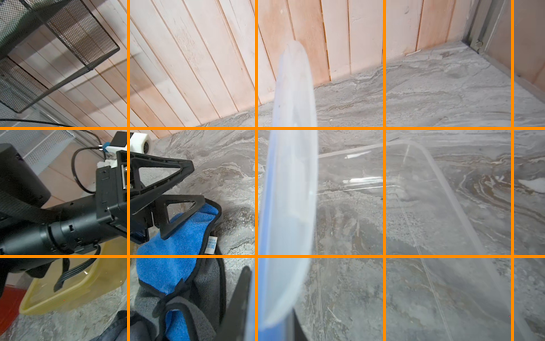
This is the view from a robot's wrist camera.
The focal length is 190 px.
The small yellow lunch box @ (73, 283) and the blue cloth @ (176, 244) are 182 mm apart.
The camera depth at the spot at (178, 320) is 238 mm.
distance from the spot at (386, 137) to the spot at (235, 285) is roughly 332 mm
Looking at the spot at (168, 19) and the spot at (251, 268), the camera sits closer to the spot at (251, 268).
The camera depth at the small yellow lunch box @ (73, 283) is 309 mm.
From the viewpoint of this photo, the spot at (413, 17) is 397 mm away.
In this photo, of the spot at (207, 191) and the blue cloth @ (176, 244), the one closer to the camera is the blue cloth @ (176, 244).
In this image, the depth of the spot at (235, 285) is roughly 285 mm.
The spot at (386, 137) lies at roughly 325 mm from the camera.
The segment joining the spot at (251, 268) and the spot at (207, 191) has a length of 201 mm.
